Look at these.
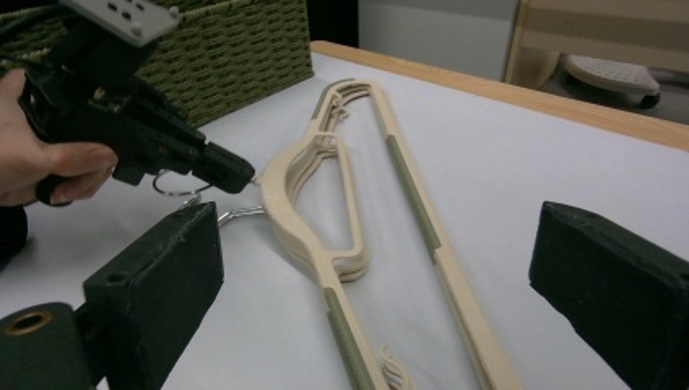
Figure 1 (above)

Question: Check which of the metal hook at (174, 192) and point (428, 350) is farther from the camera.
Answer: The metal hook at (174, 192), it's more distant.

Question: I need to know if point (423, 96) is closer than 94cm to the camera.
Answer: yes

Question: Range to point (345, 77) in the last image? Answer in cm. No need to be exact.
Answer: Close to 50cm.

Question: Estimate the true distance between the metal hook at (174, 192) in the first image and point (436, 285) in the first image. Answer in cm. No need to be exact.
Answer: Roughly 25cm in a straight line.

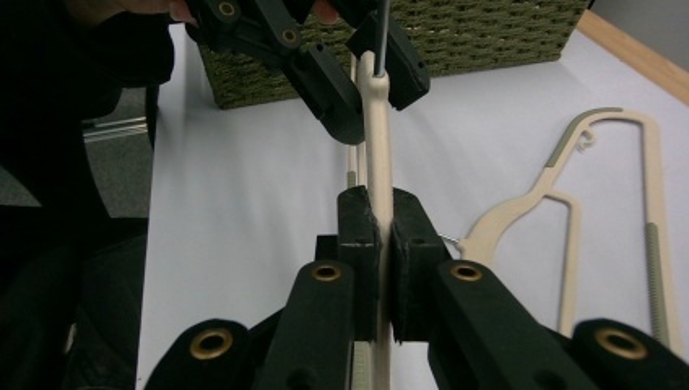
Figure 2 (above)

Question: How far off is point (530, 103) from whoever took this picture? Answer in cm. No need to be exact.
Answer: Maybe 34cm.

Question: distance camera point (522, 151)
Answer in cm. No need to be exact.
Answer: Approximately 30cm.

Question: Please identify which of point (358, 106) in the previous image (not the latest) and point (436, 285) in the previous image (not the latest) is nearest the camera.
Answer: Looks like point (436, 285) in the previous image (not the latest).

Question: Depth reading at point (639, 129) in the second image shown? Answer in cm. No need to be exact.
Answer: I'd estimate 32cm.

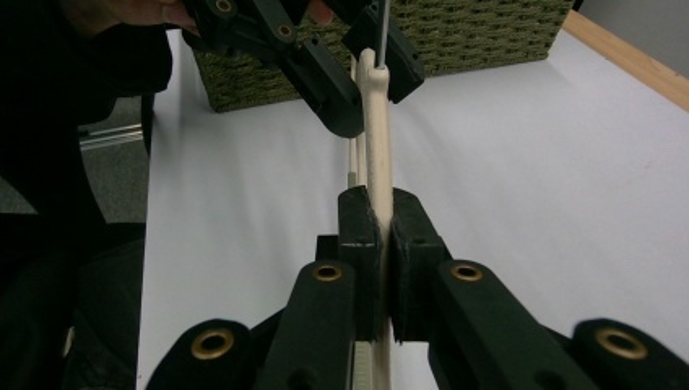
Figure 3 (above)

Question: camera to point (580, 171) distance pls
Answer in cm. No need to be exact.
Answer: Its depth is about 29cm.

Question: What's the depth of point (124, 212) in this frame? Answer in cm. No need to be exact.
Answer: Looks like 105cm.

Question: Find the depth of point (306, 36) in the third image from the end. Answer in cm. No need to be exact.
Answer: About 47cm.

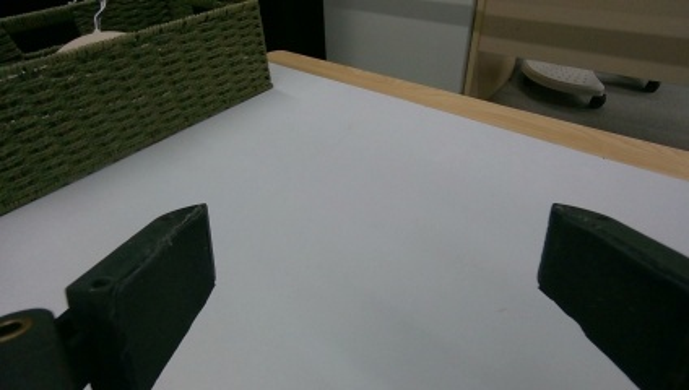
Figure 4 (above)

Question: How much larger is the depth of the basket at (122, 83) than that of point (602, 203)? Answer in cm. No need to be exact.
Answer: 8cm farther.

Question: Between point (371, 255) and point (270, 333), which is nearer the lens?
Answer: Point (270, 333) is closer.

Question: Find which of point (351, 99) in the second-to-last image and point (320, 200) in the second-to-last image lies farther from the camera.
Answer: That's point (320, 200) in the second-to-last image.

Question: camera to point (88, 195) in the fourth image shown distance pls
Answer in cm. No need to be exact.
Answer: Point (88, 195) in the fourth image shown sits about 36cm away.

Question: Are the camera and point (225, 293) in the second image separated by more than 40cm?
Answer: no

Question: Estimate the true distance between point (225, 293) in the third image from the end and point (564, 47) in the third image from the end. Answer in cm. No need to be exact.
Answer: Straight line: 45cm.

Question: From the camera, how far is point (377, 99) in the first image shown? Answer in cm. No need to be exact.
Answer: Somewhere near 42cm.

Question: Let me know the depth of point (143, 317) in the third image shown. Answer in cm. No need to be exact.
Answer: Depth: 21cm.

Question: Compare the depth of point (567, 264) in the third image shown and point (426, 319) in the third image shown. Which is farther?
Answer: Point (567, 264) in the third image shown.

